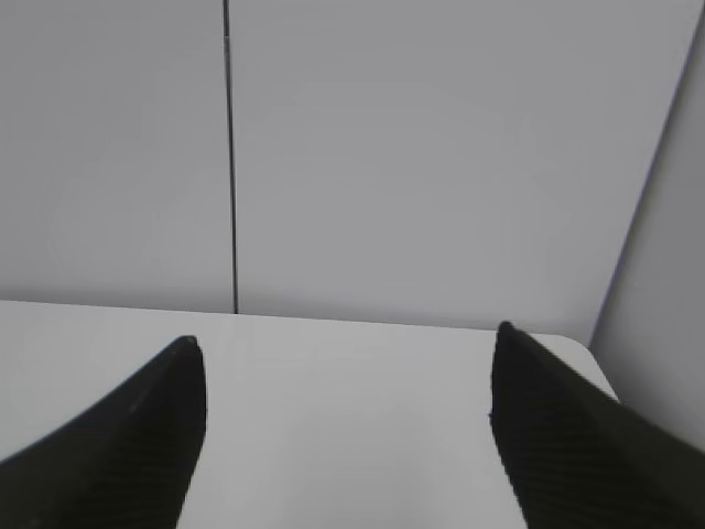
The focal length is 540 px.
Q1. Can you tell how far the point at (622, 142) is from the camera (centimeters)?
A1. Approximately 51.9 cm.

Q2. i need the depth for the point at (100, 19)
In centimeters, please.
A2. Approximately 45.5 cm.

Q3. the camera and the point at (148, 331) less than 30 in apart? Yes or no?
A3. Yes.

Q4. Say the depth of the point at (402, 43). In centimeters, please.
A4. Approximately 47.0 cm.

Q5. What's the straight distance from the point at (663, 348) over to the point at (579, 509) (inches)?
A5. Approximately 20.6 in.

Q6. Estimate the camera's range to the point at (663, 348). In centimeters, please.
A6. Approximately 52.6 cm.

